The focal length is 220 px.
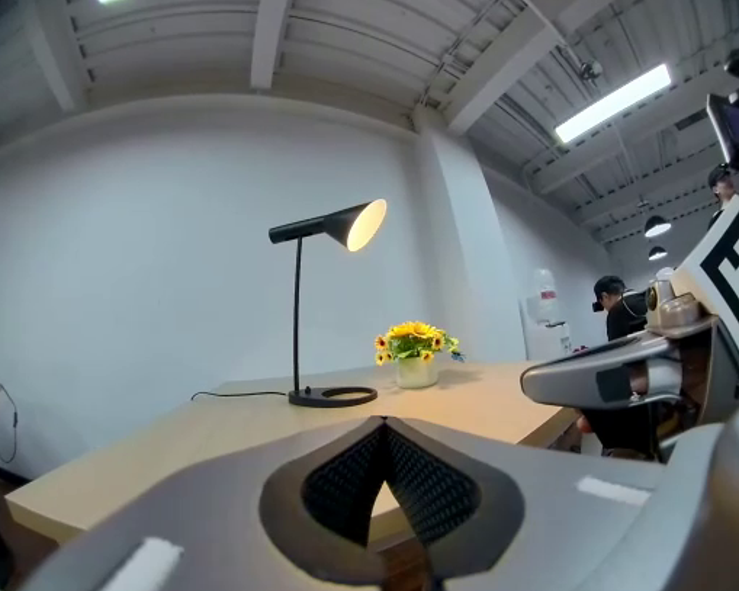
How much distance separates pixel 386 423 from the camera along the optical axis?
95mm

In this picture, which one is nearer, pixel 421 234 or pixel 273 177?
pixel 273 177

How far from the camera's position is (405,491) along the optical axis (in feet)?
0.240

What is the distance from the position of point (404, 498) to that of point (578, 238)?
6.211 m

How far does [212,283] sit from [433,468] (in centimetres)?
121.4

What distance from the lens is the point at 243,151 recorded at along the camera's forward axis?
3.951 feet

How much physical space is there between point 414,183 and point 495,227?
0.791 meters

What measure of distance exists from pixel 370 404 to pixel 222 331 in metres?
0.874

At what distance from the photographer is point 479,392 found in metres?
0.386

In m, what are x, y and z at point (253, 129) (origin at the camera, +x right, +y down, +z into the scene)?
(-0.834, -1.183, 1.273)

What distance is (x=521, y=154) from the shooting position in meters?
2.726

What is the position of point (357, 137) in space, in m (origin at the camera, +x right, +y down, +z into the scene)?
(-0.112, -1.350, 1.656)

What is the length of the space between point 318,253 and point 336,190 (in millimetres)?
503

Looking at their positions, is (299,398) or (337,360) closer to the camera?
(299,398)

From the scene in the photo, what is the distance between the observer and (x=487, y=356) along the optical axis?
1.227m

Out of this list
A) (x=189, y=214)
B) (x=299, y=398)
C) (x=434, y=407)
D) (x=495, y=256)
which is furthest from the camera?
(x=495, y=256)

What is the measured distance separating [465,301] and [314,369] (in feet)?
3.263

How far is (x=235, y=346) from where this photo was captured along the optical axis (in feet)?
3.078

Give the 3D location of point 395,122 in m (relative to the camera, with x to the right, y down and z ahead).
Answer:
(0.231, -1.682, 1.822)

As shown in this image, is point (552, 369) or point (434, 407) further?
point (434, 407)

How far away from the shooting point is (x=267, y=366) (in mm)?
964

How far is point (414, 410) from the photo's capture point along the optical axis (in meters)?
0.347

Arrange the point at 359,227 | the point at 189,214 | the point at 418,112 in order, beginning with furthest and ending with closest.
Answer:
the point at 418,112, the point at 189,214, the point at 359,227
